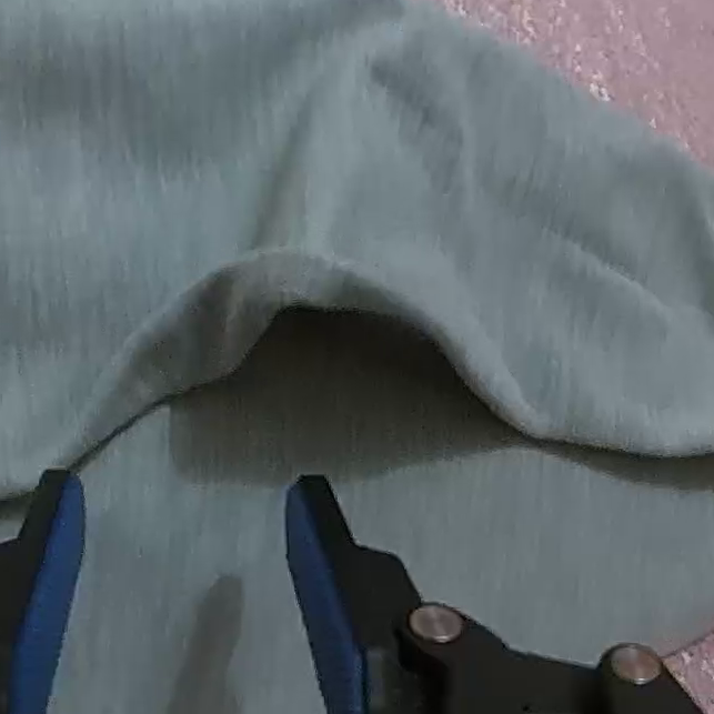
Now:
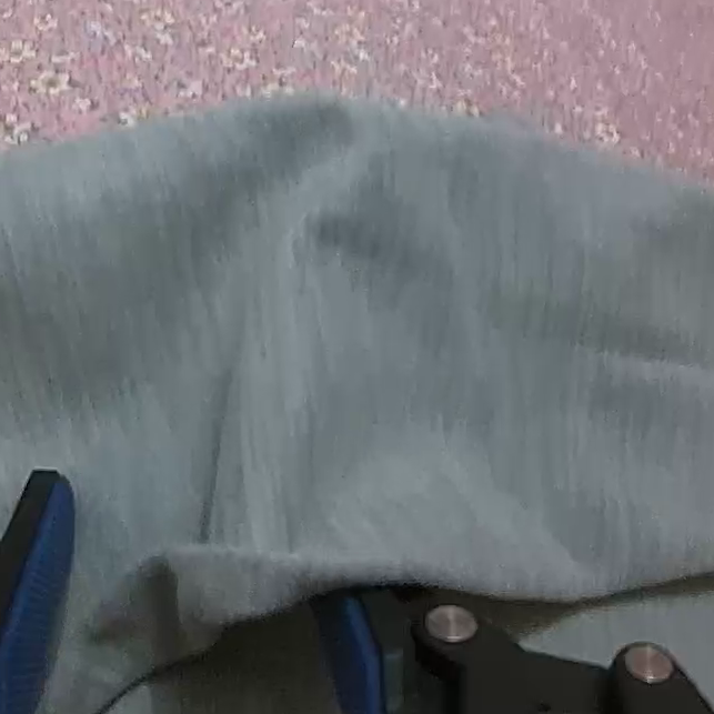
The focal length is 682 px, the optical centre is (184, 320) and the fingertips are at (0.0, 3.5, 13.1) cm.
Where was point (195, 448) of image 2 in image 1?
[241, 217]
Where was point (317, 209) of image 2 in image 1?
[373, 52]
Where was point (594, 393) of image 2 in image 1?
[554, 269]
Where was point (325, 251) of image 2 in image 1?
[375, 84]
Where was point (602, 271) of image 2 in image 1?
[576, 177]
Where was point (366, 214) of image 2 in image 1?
[406, 69]
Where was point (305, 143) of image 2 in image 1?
[365, 9]
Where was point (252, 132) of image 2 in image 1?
out of view
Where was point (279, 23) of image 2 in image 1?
out of view
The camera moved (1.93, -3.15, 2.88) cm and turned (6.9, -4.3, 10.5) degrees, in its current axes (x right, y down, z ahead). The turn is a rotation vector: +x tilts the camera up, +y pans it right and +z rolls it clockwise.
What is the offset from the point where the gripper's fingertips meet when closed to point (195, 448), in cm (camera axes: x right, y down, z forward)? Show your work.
Match in image 1: (241, 217)
Lens distortion: small
With the camera's turn undone = (241, 217) rotated by (-6.9, 4.3, -10.5) degrees = (280, 286)
Parallax in y = 286 - 448 = -162 px
Pixels from centre = 286 - 320 = -34 px
Depth = (focal length × move down - pixels from centre × move ahead) / parallax = (682 × (-3.15) - (-34) × 2.88) / (-162) = (-2148.3 - (-97.92)) / (-162) = -2050.38 / (-162) = 12.7 cm
Right of the camera = (x - centre x) × depth / focal length = (195 - 184) × 12.7 / 682 = 0.2 cm
Down from the camera = (y - centre y) × depth / focal length = (448 - 320) × 12.7 / 682 = 2.4 cm
From the fingertips = (right, down, depth) - fingertips = (0.2, 2.4, 12.7) - (0.0, 3.5, 13.1) = (0.2, -1.1, -0.4) cm
Between the fingers? maybe
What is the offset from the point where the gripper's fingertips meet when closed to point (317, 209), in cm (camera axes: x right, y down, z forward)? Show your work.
Match in image 1: (373, 52)
Lens distortion: too large to triangulate
Estimated depth ≈ 14.6 cm
Right of the camera = (x - centre x) × depth / focal length = (317 - 184) × 14.6 / 682 = 2.8 cm
Down from the camera = (y - centre y) × depth / focal length = (209 - 320) × 14.6 / 682 = -2.4 cm
From the fingertips = (right, down, depth) - fingertips = (2.8, -2.4, 14.6) - (0.0, 3.5, 13.1) = (2.8, -5.9, 1.5) cm
Between the fingers? no
